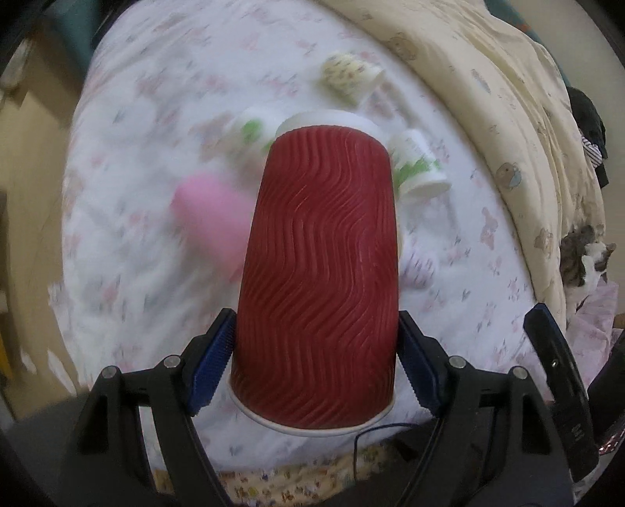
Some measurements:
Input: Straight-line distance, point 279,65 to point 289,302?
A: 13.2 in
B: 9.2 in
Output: A
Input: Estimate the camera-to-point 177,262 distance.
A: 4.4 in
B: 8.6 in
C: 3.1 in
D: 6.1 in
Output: B
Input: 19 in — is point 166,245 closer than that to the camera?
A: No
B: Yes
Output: B
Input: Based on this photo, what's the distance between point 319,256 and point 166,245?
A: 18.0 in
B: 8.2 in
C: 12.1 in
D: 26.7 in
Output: B
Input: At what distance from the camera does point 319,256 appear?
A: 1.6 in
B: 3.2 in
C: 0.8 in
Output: B
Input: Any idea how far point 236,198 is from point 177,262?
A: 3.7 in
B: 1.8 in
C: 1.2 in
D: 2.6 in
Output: A
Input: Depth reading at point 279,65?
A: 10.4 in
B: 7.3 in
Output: A
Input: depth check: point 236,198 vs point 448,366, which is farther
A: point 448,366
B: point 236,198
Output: B
